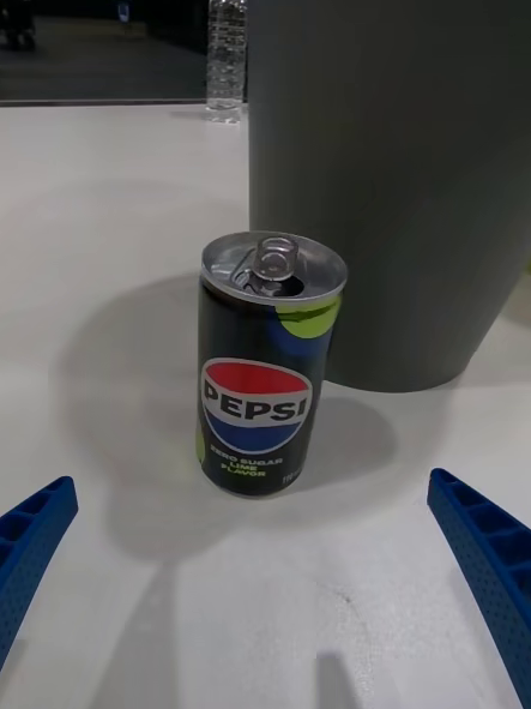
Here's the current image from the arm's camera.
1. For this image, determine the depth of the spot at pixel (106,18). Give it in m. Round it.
5.43 metres
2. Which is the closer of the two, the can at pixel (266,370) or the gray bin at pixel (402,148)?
the can
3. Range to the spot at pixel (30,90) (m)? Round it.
3.31 metres
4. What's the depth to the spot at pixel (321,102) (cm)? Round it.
19 centimetres
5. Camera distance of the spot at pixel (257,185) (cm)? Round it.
25 centimetres
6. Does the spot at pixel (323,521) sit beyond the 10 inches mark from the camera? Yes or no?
no
